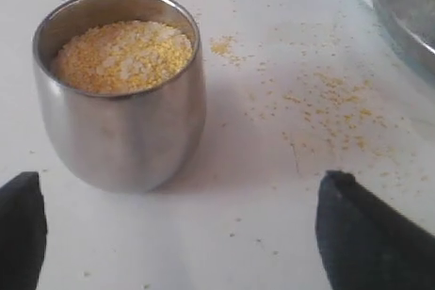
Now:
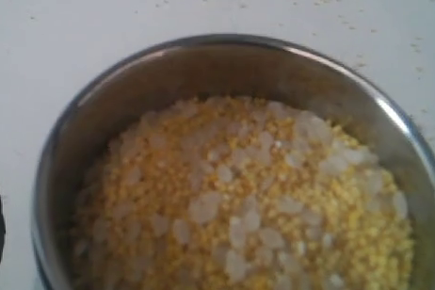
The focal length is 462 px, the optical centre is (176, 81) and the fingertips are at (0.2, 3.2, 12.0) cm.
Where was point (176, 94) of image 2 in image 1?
[86, 26]
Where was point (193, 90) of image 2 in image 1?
[95, 23]
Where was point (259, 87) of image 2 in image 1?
[127, 16]
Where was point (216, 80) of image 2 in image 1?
[104, 17]
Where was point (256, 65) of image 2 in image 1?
[122, 3]
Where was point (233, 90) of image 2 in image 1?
[115, 20]
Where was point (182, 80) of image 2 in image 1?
[87, 19]
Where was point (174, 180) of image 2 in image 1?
[93, 56]
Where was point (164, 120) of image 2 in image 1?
[83, 37]
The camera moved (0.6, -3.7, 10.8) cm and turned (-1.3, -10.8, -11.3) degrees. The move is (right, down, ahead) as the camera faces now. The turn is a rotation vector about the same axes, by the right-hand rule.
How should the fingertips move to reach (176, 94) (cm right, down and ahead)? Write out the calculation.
In image 1: (86, 26)
Lens distortion: small
Corrected for the turn = (86, 26) rotated by (1.3, 10.8, 11.3) degrees = (187, 8)
Parallax in y = 8 − 94 = -86 px
Pixels from centre = 8 − 81 = -73 px
Depth = (focal length × move down − pixels from centre × move ahead) / parallax = (462 × (-3.7) − (-73) × 10.8) / (-86) = (-1709.4 − (-788.4)) / (-86) = -921 / (-86) = 10.7 cm
Right of the camera = (x − centre x) × depth / focal length = (176 − 176) × 10.7 / 462 = 0.0 cm
Down from the camera = (y − centre y) × depth / focal length = (94 − 81) × 10.7 / 462 = 0.3 cm
Offset = (right, down, depth) − fingertips = (0.0, 0.3, 10.7) − (0.2, 3.2, 12.0) = (-0.2, -2.9, -1.3) cm
Between the fingers? no
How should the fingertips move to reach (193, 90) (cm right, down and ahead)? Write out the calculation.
In image 1: (95, 23)
Lens distortion: small
Corrected for the turn = (95, 23) rotated by (1.3, 10.8, 11.3) degrees = (196, 7)
Parallax in y = 7 − 90 = -83 px
Pixels from centre = 7 − 81 = -74 px
Depth = (focal length × move down − pixels from centre × move ahead) / parallax = (462 × (-3.7) − (-74) × 10.8) / (-83) = (-1709.4 − (-799.2)) / (-83) = -910.2 / (-83) = 11.0 cm
Right of the camera = (x − centre x) × depth / focal length = (193 − 176) × 11.0 / 462 = 0.4 cm
Down from the camera = (y − centre y) × depth / focal length = (90 − 81) × 11.0 / 462 = 0.2 cm
Offset = (right, down, depth) − fingertips = (0.4, 0.2, 11.0) − (0.2, 3.2, 12.0) = (0.2, -3.0, -1.0) cm
Between the fingers? no
